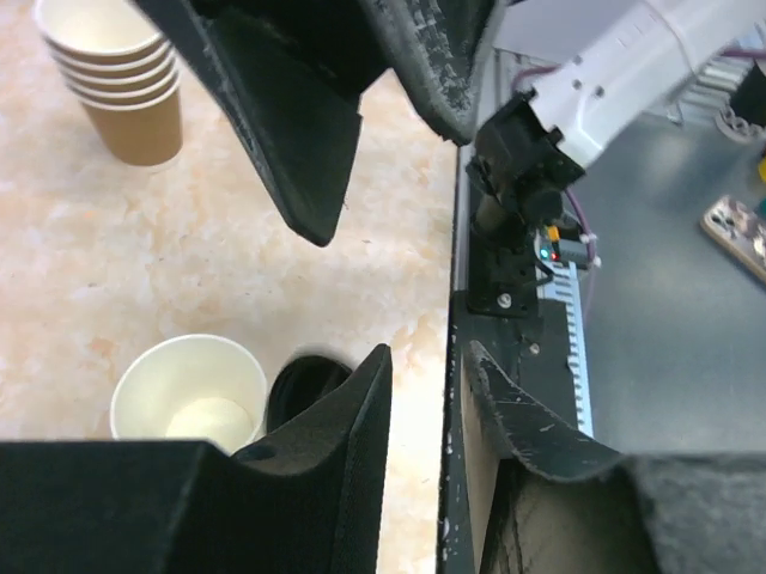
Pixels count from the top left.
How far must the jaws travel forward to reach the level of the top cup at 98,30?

~30.2 cm.

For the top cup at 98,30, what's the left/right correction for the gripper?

Left: 23.9 cm.

